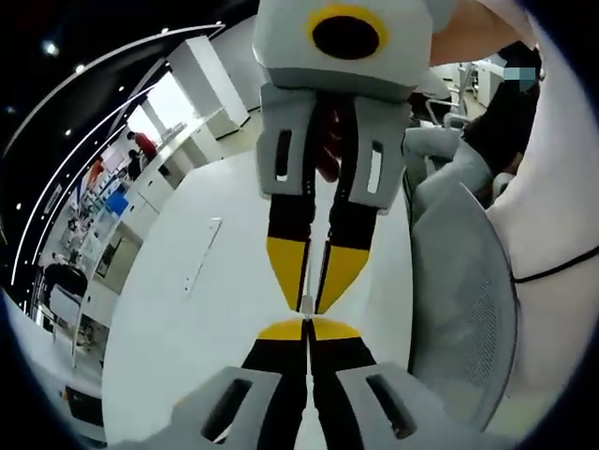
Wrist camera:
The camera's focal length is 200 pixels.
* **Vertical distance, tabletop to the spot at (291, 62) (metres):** 0.370
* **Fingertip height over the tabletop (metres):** 0.253
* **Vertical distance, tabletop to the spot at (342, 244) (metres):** 0.286
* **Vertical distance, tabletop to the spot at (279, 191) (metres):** 0.314
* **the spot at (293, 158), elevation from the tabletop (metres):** 0.324
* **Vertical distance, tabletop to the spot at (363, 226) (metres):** 0.290
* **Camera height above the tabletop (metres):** 0.374
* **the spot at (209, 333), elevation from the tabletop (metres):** 0.000
